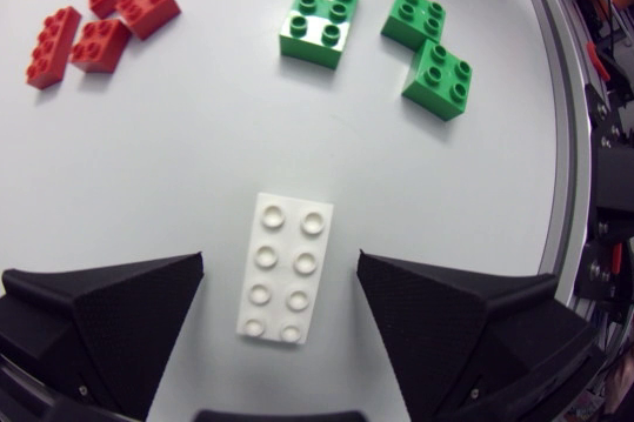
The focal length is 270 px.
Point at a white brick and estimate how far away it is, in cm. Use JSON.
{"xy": [289, 292], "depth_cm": 10.1}
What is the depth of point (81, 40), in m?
0.117
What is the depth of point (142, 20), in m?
0.119
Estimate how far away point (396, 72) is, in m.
0.126
